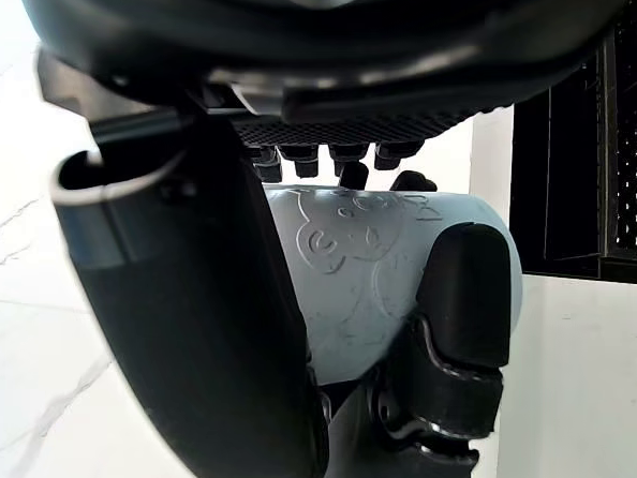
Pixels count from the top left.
Operator: What is the true 3D distance from pixel (27, 292) to the cup at (361, 279) (meters)?
Robot: 0.459 m
Operator: Need the closer of pixel (604, 296) and pixel (479, 292) to the camera.
Robot: Pixel (479, 292)
Operator: Taking depth into account, what's the distance between pixel (479, 292) and pixel (98, 421) (meters)?
Robot: 0.458 m
Operator: Between the cup at (361, 279) and pixel (27, 292), which is at greater depth?
Robot: Pixel (27, 292)
